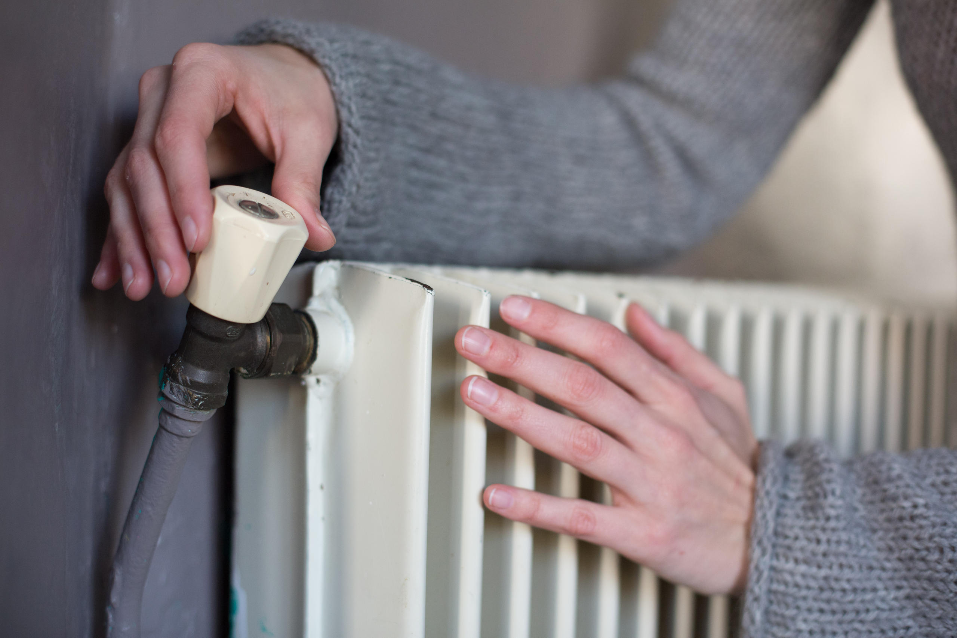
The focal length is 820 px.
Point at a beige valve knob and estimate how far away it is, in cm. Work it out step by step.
Pixel: (245, 255)
Endpoints: (219, 317), (269, 196)
Apparent size = sqrt((269 - 219)^2 + (317 - 196)^2) = 131 px
True size ≈ 6.0 cm
Depth = focal length * true size / apparent size = 820 * 6.0 / 131 = 37.6 cm
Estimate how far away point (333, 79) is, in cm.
48.5
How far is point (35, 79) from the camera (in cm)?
42.7
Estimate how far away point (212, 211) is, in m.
0.369
